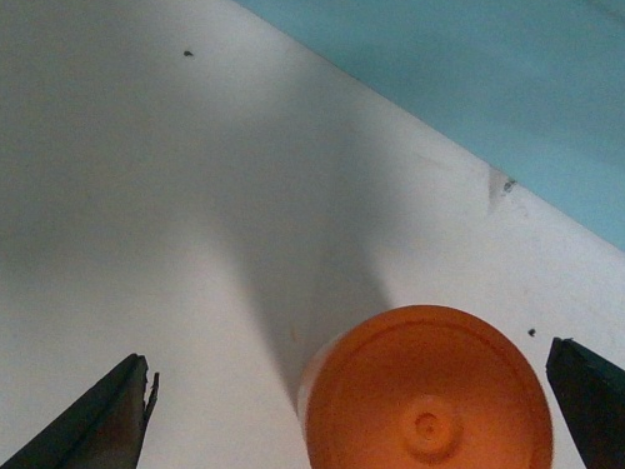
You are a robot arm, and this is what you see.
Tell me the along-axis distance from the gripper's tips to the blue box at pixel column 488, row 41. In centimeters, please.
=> 6.3 centimeters
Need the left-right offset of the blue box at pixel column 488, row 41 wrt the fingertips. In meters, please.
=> 0.044 meters right
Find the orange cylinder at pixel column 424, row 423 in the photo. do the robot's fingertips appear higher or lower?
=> Higher
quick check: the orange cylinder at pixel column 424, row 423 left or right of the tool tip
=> Right
